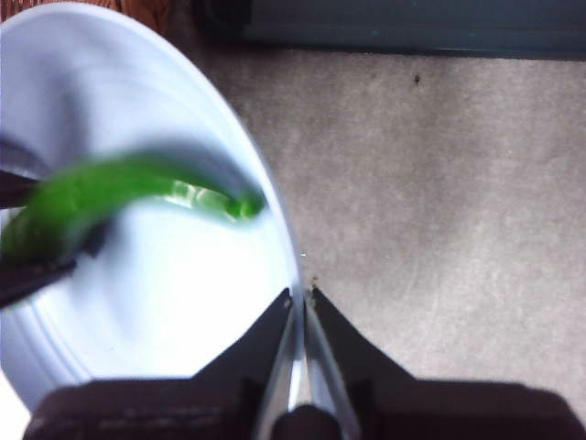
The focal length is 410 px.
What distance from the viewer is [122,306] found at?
19.7cm

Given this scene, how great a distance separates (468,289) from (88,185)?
7.21 inches

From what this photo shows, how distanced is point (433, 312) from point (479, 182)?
7.2 centimetres

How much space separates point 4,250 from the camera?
0.182 meters

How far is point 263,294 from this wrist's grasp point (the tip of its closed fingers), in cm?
3.8

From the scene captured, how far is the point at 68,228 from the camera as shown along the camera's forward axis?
0.175 m

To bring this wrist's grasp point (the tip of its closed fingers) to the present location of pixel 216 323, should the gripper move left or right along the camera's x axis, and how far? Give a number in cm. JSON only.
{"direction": "left", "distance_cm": 3.6}

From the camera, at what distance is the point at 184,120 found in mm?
153

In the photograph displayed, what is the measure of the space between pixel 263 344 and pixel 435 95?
17.2 cm

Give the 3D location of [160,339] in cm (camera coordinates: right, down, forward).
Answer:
(-6.4, 5.5, 19.0)

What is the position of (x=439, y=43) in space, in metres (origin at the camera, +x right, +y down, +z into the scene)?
(0.070, -0.088, 0.208)

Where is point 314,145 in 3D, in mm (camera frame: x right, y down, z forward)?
(8, -44, 247)

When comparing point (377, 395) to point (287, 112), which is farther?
point (287, 112)

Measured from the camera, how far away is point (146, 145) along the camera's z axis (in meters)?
0.167

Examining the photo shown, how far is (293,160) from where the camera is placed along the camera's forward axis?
0.253 m

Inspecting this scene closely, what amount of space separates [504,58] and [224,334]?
18.3cm

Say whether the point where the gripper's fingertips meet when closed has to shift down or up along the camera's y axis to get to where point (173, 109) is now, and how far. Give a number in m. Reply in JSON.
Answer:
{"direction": "up", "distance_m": 0.070}

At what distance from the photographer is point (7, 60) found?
160mm

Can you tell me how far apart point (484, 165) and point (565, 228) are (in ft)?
0.151

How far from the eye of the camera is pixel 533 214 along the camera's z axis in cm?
19.8

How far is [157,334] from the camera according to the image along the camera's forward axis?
0.191 meters

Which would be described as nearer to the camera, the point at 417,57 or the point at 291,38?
the point at 417,57

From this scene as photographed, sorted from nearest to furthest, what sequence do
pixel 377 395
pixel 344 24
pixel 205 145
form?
pixel 377 395
pixel 205 145
pixel 344 24

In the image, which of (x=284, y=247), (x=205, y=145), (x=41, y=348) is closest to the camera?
(x=284, y=247)

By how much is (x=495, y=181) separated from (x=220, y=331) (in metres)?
0.149

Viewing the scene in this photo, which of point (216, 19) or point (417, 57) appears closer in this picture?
point (417, 57)

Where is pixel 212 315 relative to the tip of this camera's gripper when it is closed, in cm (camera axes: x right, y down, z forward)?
(-3.8, 1.1, 5.1)
